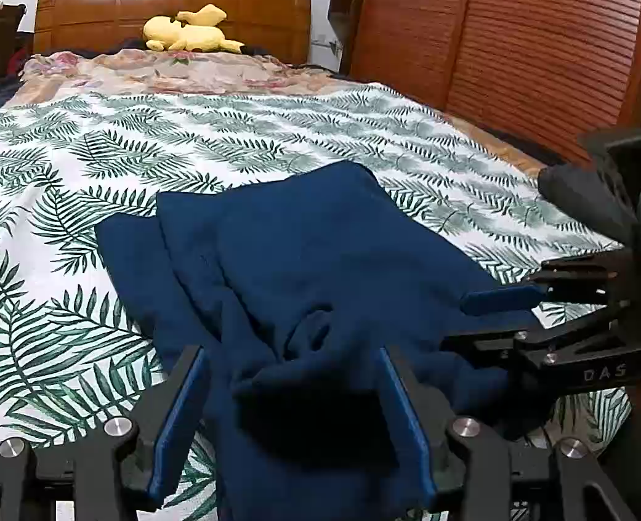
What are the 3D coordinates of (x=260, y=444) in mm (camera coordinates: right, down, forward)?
(-21, 67, 126)

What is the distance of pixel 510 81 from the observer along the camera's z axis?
959mm

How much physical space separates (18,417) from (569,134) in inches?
45.35

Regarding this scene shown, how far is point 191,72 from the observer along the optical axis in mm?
1217

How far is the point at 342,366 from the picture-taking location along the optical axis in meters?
0.130

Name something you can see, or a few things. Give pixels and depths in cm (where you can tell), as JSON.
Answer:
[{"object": "faded floral cover", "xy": [177, 71], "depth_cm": 119.6}, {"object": "blue garment", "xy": [301, 253]}, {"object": "yellow plush", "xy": [191, 29], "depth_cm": 136.1}, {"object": "headboard", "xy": [172, 1], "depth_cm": 137.9}]

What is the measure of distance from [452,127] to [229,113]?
0.531 m

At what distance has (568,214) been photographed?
0.577 meters

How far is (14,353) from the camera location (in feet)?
0.525

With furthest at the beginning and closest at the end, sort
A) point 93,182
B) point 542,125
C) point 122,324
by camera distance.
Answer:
point 542,125, point 93,182, point 122,324

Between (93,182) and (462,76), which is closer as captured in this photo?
(93,182)

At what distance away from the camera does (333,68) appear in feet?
6.395

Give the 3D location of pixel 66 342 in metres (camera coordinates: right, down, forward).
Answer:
(-0.147, 0.048, 0.183)

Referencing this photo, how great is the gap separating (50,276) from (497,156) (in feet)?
2.789

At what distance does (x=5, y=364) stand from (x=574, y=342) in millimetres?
285

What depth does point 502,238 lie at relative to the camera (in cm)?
46.0

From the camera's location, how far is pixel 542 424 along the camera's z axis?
0.202 meters

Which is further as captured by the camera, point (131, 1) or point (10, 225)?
point (131, 1)
